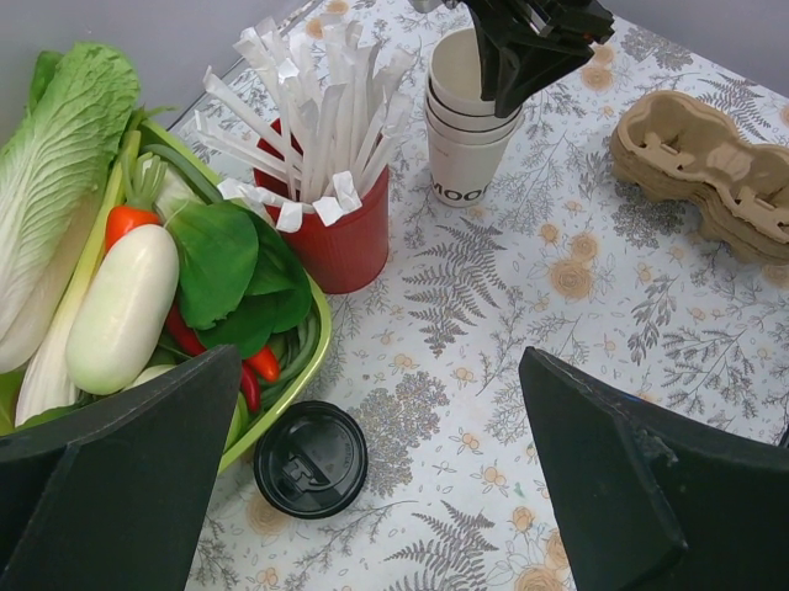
To bring the tool in line with the straws at (308, 111), nudge it left.
The depth of the straws at (308, 111) is 30.8 centimetres.
